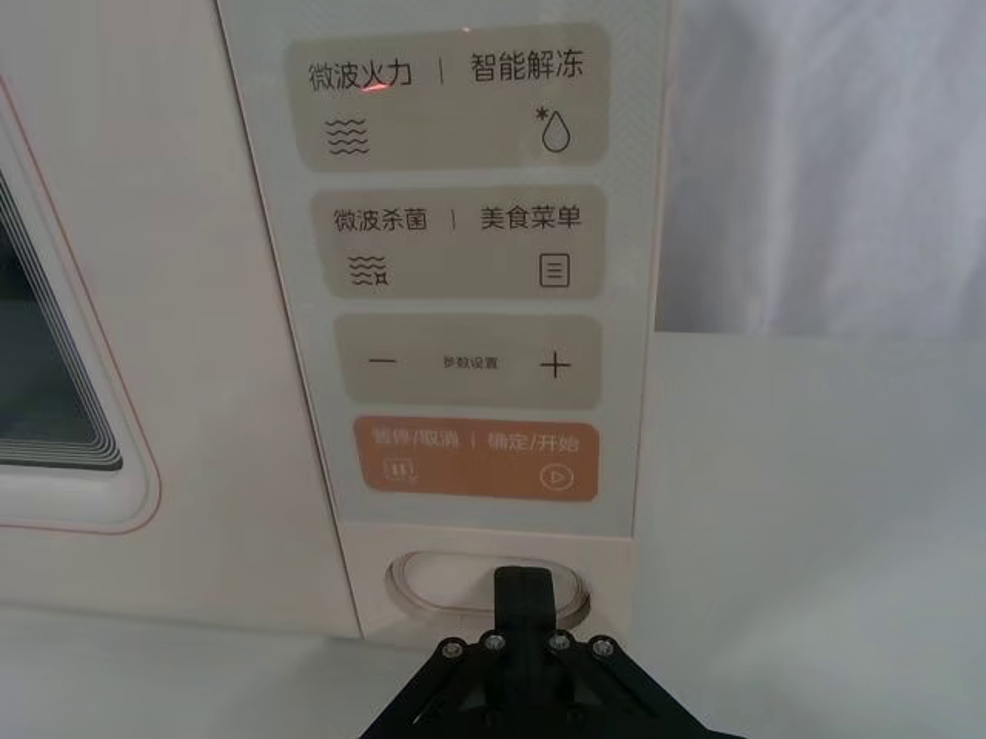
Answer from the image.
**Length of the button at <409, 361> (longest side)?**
about 5.8 centimeters

